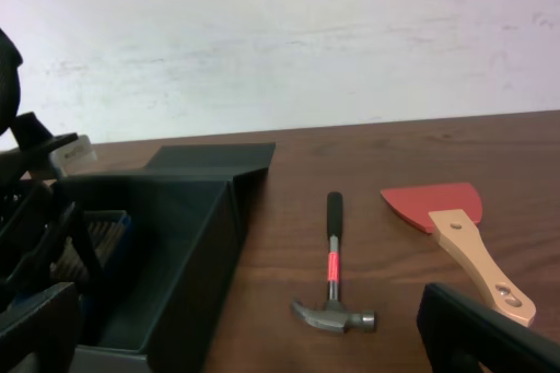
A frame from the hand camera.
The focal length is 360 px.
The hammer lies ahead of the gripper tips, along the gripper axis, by 129 mm.
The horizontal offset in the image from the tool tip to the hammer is 65 mm to the right.
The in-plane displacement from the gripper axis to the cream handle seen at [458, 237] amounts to 188 mm to the right and 105 mm down.
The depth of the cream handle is 315 mm.
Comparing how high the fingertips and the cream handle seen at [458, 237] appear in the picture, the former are lower.
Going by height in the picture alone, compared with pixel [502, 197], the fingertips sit lower.
